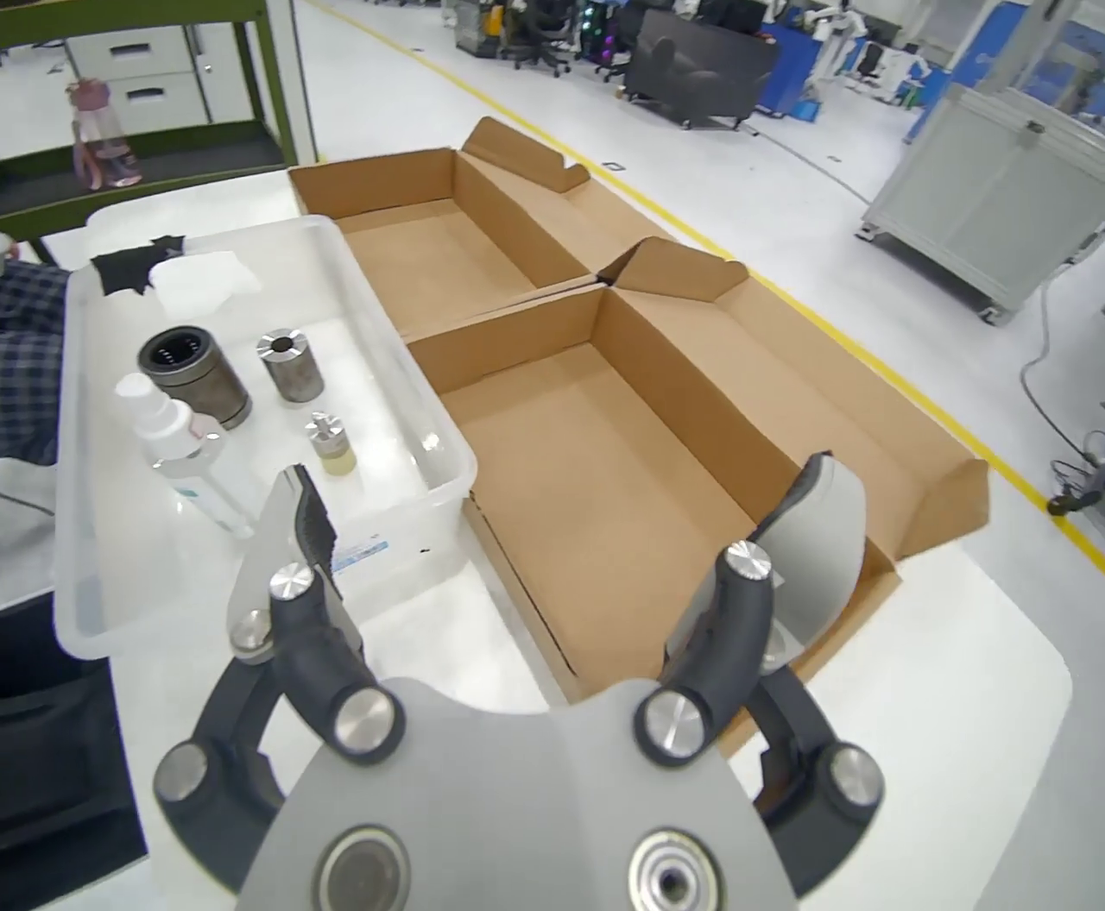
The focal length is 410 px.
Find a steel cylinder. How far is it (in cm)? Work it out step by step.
Position in the image: (288, 364)
Edges: (274, 332), (309, 401)
Size in pixels = √((309 − 274)² + (401 − 332)²) = 77 px
True size ≈ 6.2 cm
Depth = focal length × true size / size in pixels = 410 × 6.2 / 77 = 33.0 cm
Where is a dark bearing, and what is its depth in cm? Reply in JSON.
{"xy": [195, 370], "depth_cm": 28.7}
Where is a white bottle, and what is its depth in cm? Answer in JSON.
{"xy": [181, 450], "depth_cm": 21.2}
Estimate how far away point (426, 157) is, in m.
0.53
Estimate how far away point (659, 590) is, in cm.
30.2
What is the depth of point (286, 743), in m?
0.22
